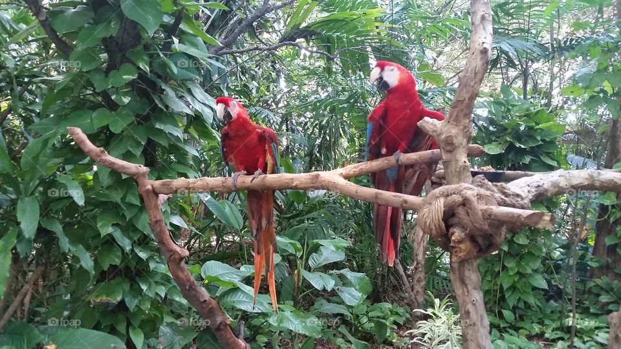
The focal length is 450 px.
Any idea how far the red parrot @ [258, 161] is from the green leaf @ [297, 322] (meters)? Roughly is fine.
As the crow flies, the red parrot @ [258, 161] to the green leaf @ [297, 322] is 0.7 m.

Any idea how far the point at [121, 204] is from the point at [246, 256] (meters)? Roughly is fine.
As the crow flies, the point at [121, 204] to the point at [246, 256] is 1.1 m.

Any idea how far the point at [239, 136] is from the point at [289, 279] (meters)? Roughly is fine.
As the crow flies, the point at [239, 136] to the point at [289, 279] is 0.9 m.

which is nearer, the point at [246, 256] or the green leaf @ [297, 322]
Looking at the point at [246, 256] and the green leaf @ [297, 322], the camera sits closer to the green leaf @ [297, 322].

